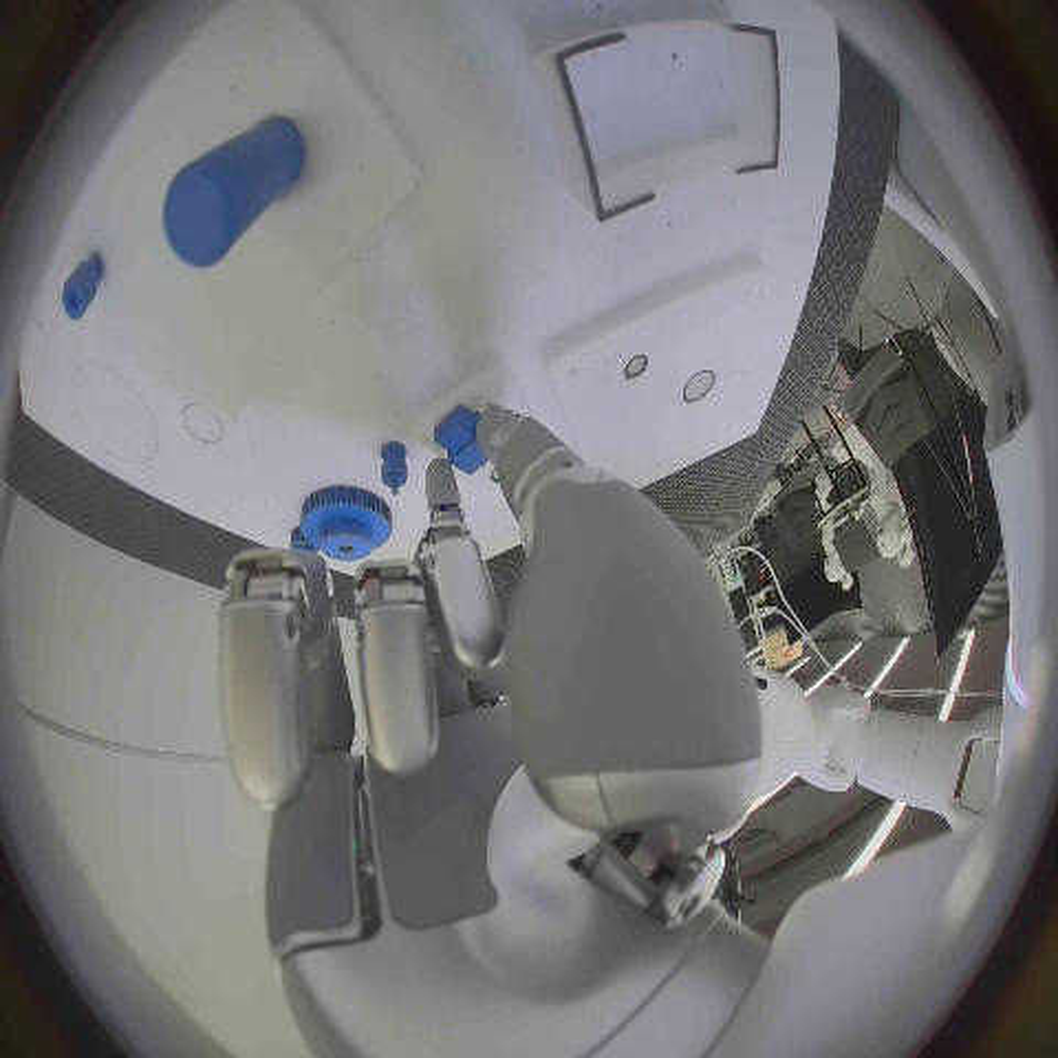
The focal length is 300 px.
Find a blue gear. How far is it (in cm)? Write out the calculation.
Location: (347, 523)
Edge pixels: (346, 486), (346, 558)
Size in pixels = 558 − 486 = 72 px
True size ≈ 4.3 cm
Depth = focal length × true size ÷ size in pixels = 300 × 4.3 ÷ 72 = 17.9 cm
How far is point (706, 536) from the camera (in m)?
0.46
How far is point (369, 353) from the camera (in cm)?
10.6
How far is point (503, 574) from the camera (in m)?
0.35
